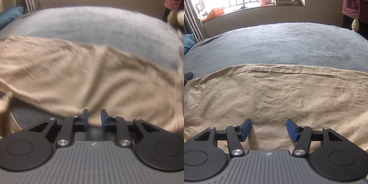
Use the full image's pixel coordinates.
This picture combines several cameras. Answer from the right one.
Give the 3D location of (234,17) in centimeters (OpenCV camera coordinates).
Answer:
(-49.0, -93.4, 98.8)

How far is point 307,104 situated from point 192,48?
0.783 metres

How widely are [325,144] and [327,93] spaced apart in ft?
0.449

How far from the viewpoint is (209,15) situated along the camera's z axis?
92.3 cm

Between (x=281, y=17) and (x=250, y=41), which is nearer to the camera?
(x=250, y=41)

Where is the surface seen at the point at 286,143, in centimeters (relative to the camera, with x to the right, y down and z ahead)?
(1.6, 7.1, 13.4)

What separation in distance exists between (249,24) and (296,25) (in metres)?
0.854

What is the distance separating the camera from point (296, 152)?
0.060 m

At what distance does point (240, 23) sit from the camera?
106.5cm

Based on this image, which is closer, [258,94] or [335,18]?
[258,94]

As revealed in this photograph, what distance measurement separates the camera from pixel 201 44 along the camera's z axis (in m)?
0.519

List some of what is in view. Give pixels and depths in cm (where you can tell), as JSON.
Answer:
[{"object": "orange bag", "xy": [215, 12]}, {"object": "bed", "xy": [282, 45], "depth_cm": 33.3}, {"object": "windowsill", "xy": [249, 8]}, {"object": "trousers", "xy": [267, 92], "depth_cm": 19.4}]

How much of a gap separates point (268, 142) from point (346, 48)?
433 mm

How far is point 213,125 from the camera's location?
16.1 cm

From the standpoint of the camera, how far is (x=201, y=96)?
20.7cm

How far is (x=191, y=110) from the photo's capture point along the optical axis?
16.8 cm

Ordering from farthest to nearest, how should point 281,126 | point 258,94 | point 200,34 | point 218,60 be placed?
point 200,34 → point 218,60 → point 258,94 → point 281,126

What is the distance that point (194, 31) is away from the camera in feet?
2.738
